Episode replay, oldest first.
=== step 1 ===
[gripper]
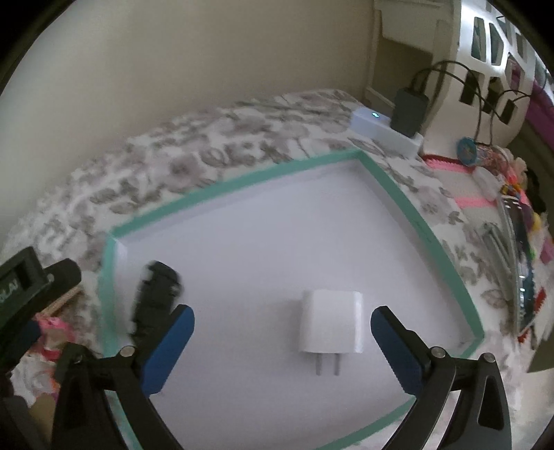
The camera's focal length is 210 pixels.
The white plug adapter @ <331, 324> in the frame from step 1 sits 5 inches from the camera.
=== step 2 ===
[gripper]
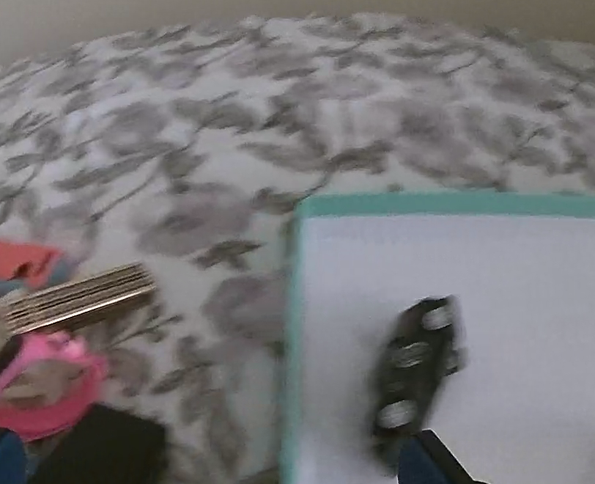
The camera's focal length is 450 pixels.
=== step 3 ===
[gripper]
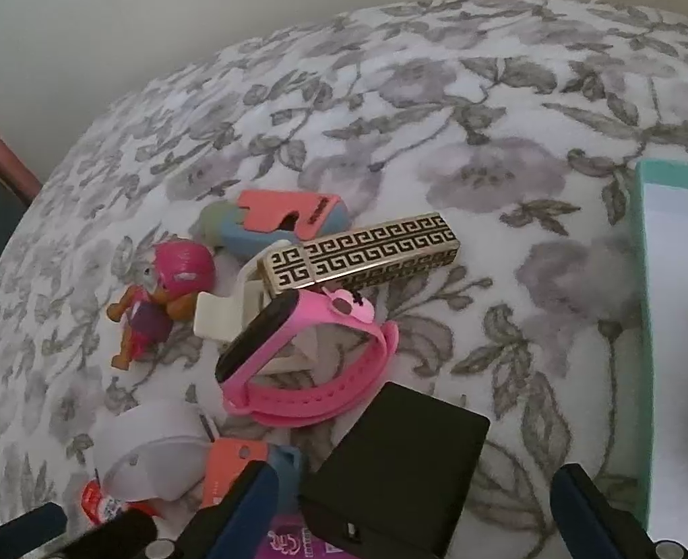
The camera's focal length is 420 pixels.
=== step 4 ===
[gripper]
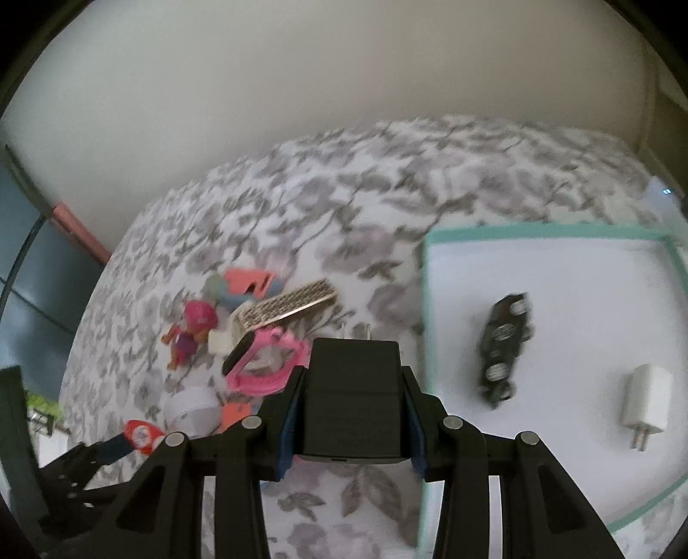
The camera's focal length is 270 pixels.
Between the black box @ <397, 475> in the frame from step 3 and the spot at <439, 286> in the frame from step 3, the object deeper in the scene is the spot at <439, 286> in the frame from step 3.
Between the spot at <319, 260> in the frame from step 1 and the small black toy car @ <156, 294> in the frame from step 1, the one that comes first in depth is the small black toy car @ <156, 294> in the frame from step 1.
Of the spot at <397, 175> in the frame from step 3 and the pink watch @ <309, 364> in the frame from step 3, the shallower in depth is the pink watch @ <309, 364> in the frame from step 3.
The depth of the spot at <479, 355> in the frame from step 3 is 6 inches.
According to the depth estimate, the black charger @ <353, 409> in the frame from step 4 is 4 inches from the camera.
